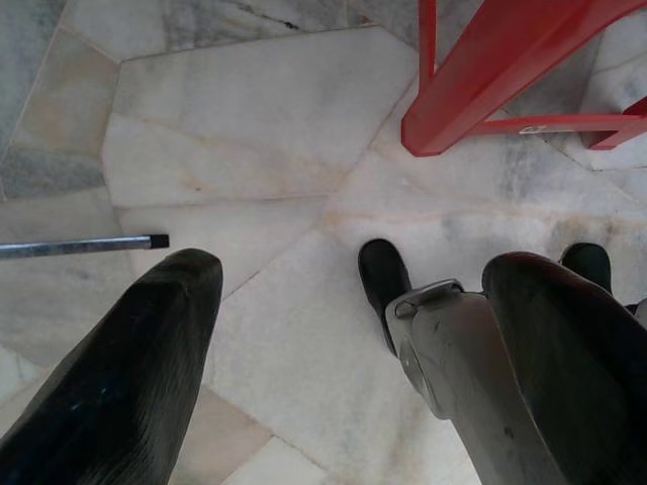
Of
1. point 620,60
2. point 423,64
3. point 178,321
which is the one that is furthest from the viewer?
point 620,60

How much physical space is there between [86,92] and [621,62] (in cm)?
82.6

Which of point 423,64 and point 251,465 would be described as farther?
point 251,465

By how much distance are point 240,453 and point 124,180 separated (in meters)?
0.47

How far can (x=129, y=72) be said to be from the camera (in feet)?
2.12

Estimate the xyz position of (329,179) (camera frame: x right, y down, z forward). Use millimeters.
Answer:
(6, -98, 642)

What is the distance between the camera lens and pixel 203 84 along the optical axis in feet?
2.11

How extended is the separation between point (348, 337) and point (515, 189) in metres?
0.35

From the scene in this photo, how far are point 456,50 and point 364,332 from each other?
16.49 inches

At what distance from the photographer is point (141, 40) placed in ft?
2.11

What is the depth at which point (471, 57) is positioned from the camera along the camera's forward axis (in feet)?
1.21

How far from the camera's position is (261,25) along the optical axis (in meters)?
0.64

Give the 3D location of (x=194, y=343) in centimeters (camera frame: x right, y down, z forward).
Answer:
(-2.5, 1.9, 7.9)

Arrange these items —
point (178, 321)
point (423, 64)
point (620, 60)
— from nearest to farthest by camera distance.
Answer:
point (178, 321) → point (423, 64) → point (620, 60)

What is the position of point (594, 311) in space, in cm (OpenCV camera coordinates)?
(4.6, 1.2, 7.0)

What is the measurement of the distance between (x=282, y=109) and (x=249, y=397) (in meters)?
0.46

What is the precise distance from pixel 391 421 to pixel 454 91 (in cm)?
49.5

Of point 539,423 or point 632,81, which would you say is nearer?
point 539,423

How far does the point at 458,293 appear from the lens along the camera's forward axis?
1.199 ft

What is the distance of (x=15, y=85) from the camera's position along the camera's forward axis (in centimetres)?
65.2

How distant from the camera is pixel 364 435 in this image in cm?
65.2

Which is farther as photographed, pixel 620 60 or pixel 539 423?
pixel 620 60

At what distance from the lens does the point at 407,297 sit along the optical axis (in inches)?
19.28
